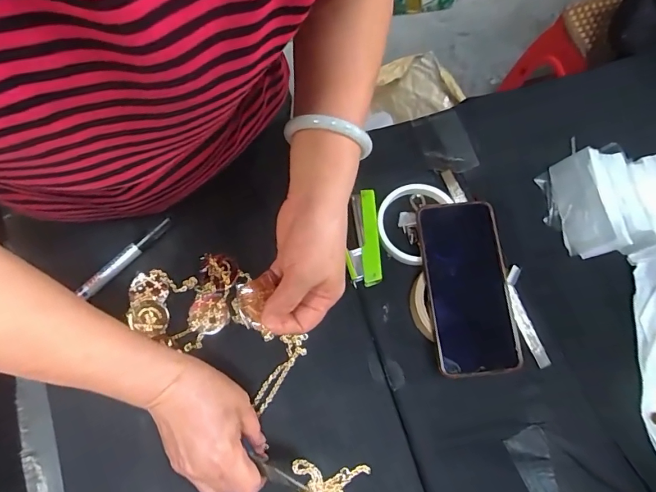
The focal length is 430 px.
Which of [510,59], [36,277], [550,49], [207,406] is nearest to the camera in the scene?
[36,277]

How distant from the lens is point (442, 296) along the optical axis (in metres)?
0.41

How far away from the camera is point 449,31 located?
157.8cm

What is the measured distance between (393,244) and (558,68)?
813mm

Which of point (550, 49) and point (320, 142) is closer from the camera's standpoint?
point (320, 142)

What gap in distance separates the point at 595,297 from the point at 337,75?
0.34 metres

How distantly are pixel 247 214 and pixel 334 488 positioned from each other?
0.30 m

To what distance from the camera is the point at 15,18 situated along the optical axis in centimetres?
17.5

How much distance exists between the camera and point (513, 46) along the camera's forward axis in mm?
1556

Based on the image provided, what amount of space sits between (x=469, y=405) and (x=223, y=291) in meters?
0.27

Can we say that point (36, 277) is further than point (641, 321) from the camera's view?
No

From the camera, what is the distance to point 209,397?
13.65 inches

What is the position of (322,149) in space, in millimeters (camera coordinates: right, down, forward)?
(-4, -77, 339)

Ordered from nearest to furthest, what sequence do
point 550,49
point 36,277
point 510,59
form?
point 36,277
point 550,49
point 510,59

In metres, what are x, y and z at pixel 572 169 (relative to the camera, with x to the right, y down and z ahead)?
(0.261, -0.081, 0.458)

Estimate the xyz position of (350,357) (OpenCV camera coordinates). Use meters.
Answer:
(0.023, 0.114, 0.438)

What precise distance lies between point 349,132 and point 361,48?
0.07 meters

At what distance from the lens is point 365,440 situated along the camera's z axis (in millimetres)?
412

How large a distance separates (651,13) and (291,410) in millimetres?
829

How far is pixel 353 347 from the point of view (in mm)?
441

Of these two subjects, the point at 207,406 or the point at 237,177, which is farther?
the point at 237,177

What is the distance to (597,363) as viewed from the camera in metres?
0.42

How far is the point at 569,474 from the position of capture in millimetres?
395
